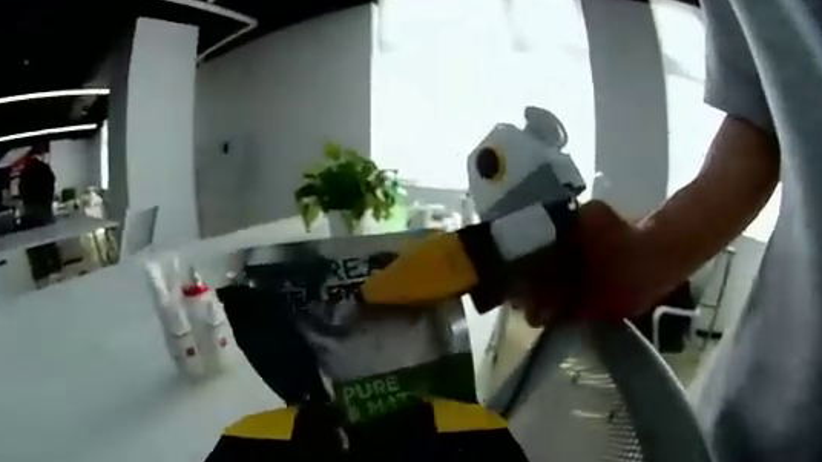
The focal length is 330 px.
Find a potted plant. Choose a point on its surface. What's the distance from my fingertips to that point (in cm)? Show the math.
Where the fingertips would meet: pixel (360, 379), depth: about 12.4 cm
Potted plant: pixel (345, 186), depth: about 113.0 cm
Ahead = object depth - fingertip depth = 113.0 - 12.4 = 100.6 cm
Right of the fingertips: about -7.0 cm
Down from the fingertips: about -28.7 cm
Distance = sqrt(ahead^2 + right^2 + down^2) = sqrt(100.6^2 + (-7.0)^2 + (-28.7)^2) = 104.8 cm
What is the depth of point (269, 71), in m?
2.872
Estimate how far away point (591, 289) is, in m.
0.163
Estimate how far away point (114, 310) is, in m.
0.588
